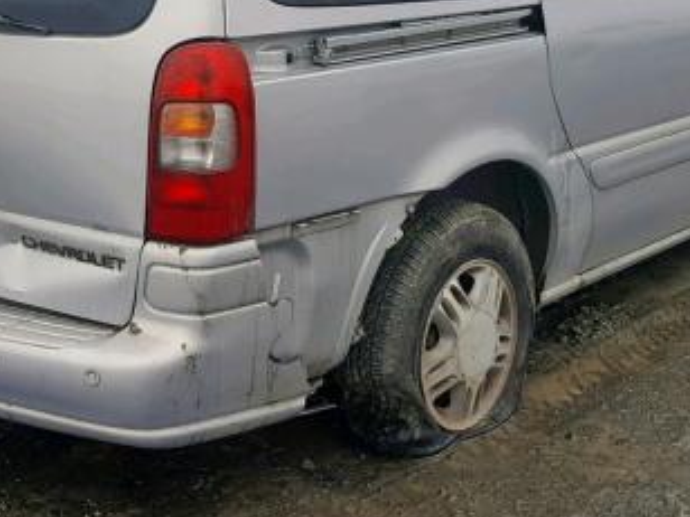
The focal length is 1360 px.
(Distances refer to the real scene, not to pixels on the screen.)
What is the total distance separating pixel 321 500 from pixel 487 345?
2.15ft

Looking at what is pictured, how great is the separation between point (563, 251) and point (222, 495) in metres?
1.28

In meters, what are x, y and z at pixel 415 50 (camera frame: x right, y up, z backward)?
(0.18, 0.53, -3.43)

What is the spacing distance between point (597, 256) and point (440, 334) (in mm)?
864

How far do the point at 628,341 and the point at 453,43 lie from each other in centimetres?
160

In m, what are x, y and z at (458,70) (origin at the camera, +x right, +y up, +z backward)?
(0.30, 0.49, -3.56)

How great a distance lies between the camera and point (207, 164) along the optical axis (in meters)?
2.96

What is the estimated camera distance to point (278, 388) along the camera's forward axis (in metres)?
3.26

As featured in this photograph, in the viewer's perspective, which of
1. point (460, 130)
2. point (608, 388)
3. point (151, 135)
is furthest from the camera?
point (608, 388)

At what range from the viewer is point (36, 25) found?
3.06 meters

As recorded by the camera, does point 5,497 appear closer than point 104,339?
No

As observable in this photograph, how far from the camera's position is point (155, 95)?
2946mm

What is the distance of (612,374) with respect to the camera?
443cm

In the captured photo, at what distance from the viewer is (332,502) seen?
359 centimetres

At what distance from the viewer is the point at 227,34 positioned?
9.75 ft

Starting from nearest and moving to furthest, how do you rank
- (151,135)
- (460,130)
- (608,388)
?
(151,135) → (460,130) → (608,388)

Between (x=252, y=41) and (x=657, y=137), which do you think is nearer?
(x=252, y=41)

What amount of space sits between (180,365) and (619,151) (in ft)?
6.04

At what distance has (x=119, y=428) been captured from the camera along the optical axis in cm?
306

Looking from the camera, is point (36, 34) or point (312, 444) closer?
point (36, 34)

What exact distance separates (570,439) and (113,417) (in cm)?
149

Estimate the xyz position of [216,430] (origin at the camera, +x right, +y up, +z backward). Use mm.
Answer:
(-294, -393, -3157)

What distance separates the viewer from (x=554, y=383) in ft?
14.3
